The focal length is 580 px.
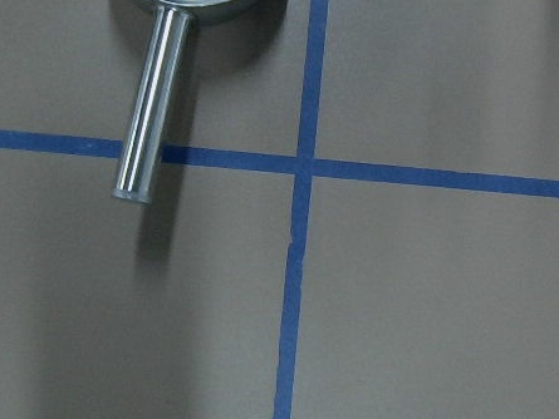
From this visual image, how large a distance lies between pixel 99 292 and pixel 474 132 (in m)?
0.23

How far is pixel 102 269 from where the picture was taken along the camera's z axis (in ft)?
1.08

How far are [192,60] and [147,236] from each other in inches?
3.97

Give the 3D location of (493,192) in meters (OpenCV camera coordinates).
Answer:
(0.123, -0.010, 0.327)

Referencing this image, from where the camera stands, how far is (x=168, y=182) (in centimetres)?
32.9

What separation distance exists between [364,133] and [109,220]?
15.0cm

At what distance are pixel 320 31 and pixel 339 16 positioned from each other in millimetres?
14

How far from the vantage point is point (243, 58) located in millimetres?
328

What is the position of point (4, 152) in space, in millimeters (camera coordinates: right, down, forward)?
(-150, -31, 330)

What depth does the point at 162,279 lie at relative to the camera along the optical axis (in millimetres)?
329

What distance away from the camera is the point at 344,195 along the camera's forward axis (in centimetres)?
32.8

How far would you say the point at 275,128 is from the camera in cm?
32.8

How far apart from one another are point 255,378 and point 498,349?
0.14 m

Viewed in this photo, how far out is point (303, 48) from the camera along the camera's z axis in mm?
328

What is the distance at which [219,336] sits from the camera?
328mm

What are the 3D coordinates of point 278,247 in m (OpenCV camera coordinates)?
(-0.001, 0.022, 0.328)

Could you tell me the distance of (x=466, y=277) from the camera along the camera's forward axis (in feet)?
1.07

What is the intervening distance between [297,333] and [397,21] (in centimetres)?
18.6
